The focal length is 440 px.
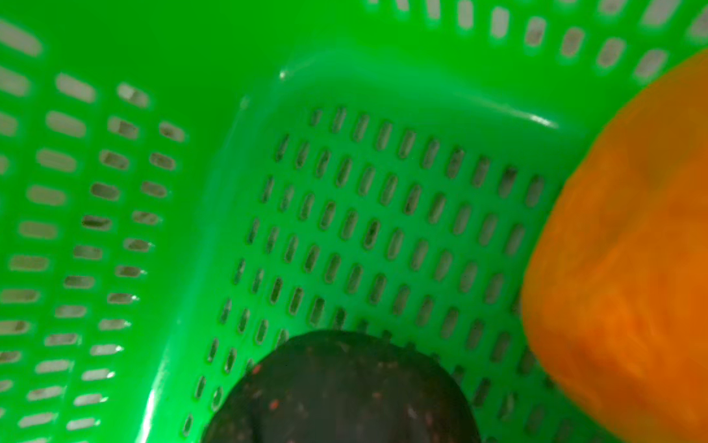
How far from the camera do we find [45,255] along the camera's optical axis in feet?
0.331

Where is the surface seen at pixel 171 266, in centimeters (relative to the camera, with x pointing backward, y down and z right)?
(-12.7, 1.3, -5.4)

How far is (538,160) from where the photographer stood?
0.105 m

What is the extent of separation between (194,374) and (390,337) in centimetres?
6.2

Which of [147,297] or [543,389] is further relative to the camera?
[147,297]

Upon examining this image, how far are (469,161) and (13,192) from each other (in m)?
0.102

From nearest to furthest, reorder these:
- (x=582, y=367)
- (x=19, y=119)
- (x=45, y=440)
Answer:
(x=582, y=367) < (x=19, y=119) < (x=45, y=440)

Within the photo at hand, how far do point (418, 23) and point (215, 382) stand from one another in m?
0.104

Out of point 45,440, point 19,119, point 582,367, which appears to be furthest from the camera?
point 45,440

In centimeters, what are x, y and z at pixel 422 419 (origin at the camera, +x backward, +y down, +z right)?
(-6.8, 3.0, 1.1)

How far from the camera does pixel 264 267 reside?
0.406 ft

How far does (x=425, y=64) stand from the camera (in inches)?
4.40

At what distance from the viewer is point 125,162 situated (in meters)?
0.109

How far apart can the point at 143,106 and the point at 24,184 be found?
0.099 feet

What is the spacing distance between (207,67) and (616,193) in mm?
93

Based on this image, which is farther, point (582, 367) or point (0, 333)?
point (0, 333)

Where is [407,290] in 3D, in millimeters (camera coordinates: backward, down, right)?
(-112, 17, 14)

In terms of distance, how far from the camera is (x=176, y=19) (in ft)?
0.325

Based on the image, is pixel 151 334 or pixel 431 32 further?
pixel 151 334

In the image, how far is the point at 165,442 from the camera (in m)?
0.129

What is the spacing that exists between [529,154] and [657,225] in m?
0.051

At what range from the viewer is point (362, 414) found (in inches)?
2.62

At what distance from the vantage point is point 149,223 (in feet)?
0.391
